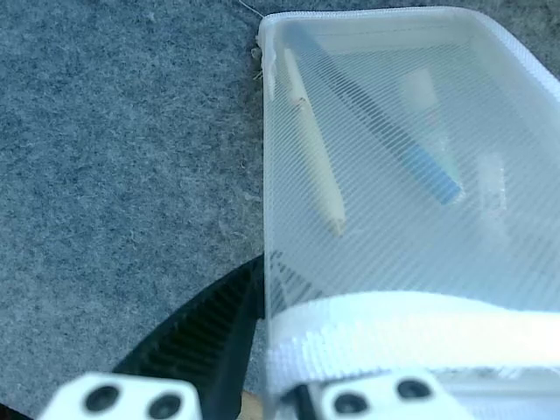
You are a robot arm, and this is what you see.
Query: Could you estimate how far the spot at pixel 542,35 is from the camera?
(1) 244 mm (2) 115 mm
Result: (1) 244 mm
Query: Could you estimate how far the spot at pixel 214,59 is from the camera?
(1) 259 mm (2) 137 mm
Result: (1) 259 mm
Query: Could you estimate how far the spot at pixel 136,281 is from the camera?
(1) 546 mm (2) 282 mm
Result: (2) 282 mm
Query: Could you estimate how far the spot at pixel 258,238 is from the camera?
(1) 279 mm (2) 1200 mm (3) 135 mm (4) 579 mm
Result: (1) 279 mm
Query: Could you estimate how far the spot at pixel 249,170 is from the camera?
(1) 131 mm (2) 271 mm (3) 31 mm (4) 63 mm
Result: (2) 271 mm
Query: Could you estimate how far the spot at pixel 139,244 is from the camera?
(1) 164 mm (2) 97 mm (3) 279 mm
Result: (3) 279 mm
